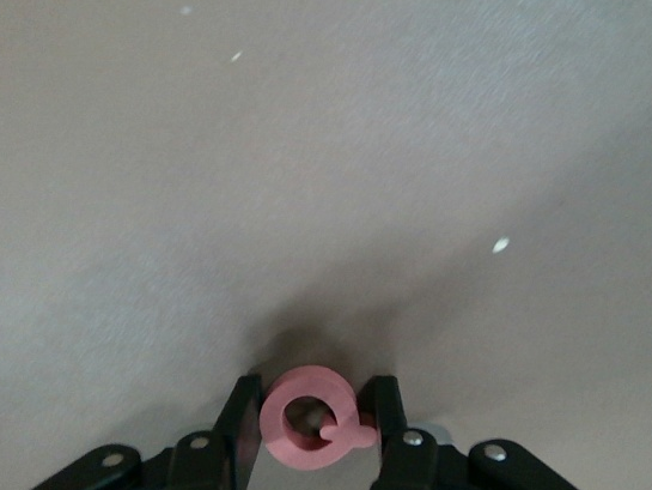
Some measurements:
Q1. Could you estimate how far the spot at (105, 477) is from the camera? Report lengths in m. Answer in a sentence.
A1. The camera is separated from the spot at (105, 477) by 0.105 meters.

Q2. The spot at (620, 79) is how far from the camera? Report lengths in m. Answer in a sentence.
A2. From where the picture was taken, the spot at (620, 79) is about 0.139 meters away.

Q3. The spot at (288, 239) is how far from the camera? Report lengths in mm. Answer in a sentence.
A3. The z-distance from the camera to the spot at (288, 239) is 156 millimeters.

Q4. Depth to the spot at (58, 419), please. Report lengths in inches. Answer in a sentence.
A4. The spot at (58, 419) sits 6.8 inches from the camera.

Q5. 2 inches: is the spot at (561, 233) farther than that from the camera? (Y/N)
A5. Y

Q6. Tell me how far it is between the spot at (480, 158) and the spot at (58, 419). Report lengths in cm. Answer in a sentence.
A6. Taking depth into account, the spot at (480, 158) and the spot at (58, 419) are 17.5 centimeters apart.

